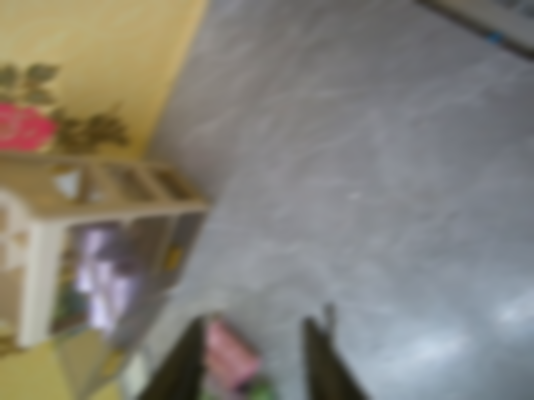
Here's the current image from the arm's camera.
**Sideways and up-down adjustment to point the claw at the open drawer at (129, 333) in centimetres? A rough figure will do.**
Needs 13 cm to the left and 14 cm down to point at the open drawer at (129, 333).

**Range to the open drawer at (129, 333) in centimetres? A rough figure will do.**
About 25 cm from the camera.

